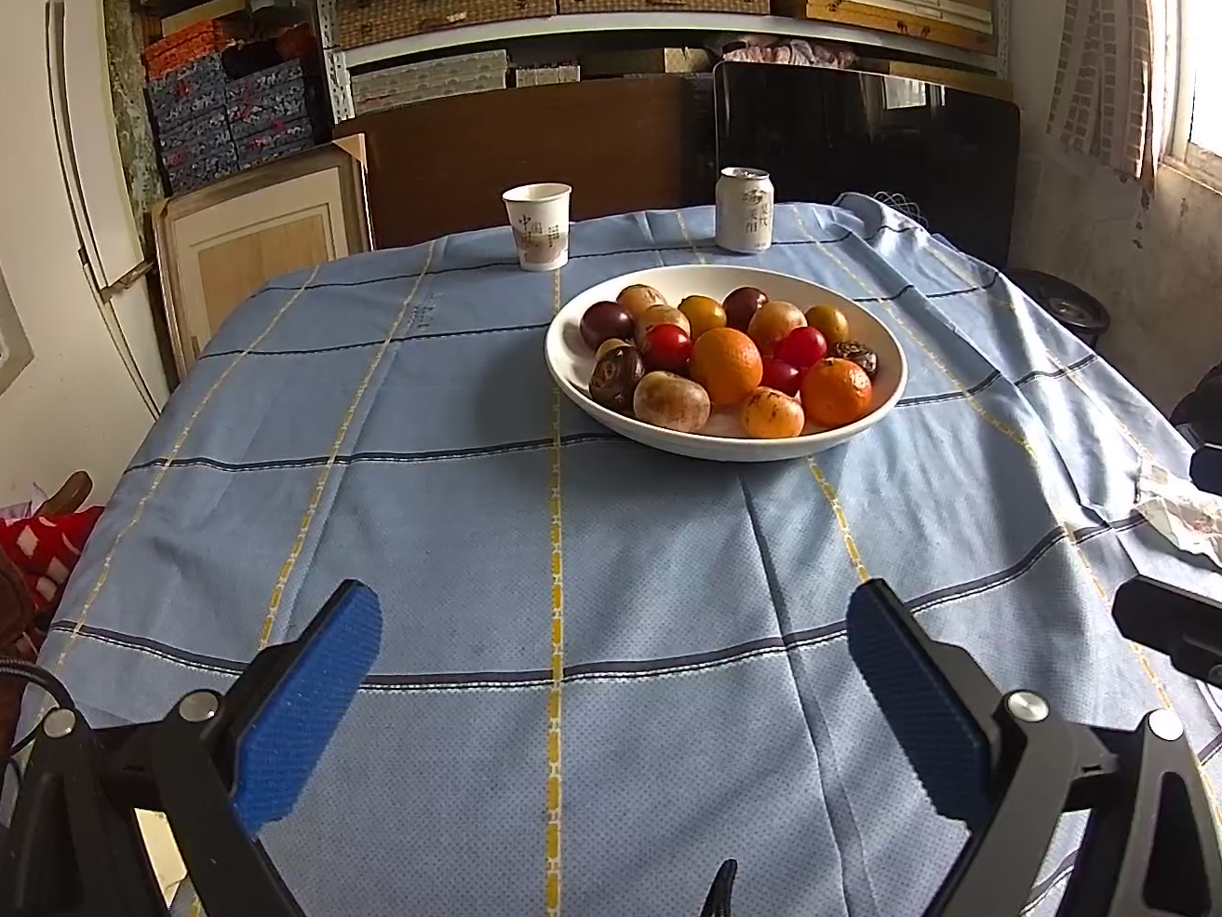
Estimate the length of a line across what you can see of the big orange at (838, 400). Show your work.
True size ≈ 4.3 cm
Edge pixels: (824, 358), (846, 424)
Size in the image = √((846 − 824)² + (424 − 358)²) = 70 px
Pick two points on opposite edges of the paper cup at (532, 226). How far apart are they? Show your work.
True size ≈ 6.1 cm
Edge pixels: (511, 226), (569, 226)
Size in the image = 569 − 511 = 58 px
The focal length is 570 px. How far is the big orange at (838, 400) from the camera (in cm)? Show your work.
Distance from the camera = focal length × true size ÷ size in the image = 570 × 4.3 ÷ 70 = 35.0 cm
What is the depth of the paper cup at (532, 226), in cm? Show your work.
Distance from the camera = focal length × true size ÷ size in the image = 570 × 6.1 ÷ 58 = 59.9 cm
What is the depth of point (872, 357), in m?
0.380
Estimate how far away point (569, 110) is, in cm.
123.6
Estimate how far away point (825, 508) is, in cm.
30.6
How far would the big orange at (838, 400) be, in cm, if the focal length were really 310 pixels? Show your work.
Distance from the camera = focal length × true size ÷ size in the image = 310 × 4.3 ÷ 70 = 19.0 cm
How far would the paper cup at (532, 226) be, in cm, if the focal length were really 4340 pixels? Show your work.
Distance from the camera = focal length × true size ÷ size in the image = 4340 × 6.1 ÷ 58 = 456.4 cm
